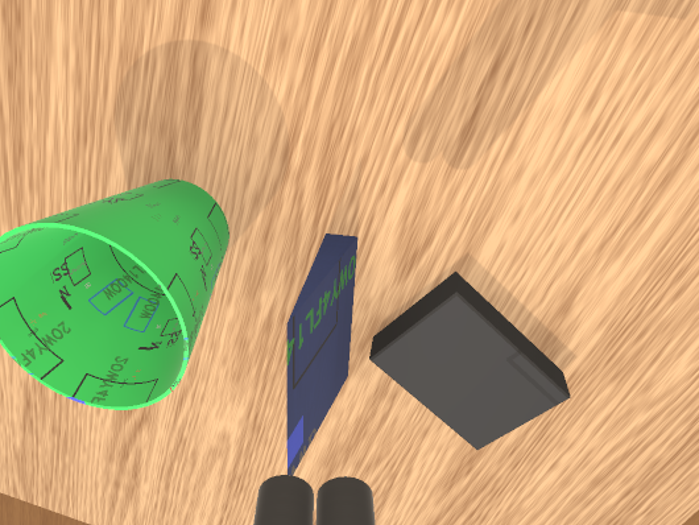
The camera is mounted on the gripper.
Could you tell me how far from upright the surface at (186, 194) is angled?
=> 10 degrees.
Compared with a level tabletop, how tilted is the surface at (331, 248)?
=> 90 degrees.
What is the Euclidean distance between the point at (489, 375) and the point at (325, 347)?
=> 6.1 cm.
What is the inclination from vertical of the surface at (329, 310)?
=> 11 degrees.
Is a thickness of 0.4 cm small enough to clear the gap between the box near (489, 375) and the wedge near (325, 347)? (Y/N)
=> Y.
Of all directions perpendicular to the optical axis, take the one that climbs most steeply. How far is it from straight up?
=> 62 degrees.
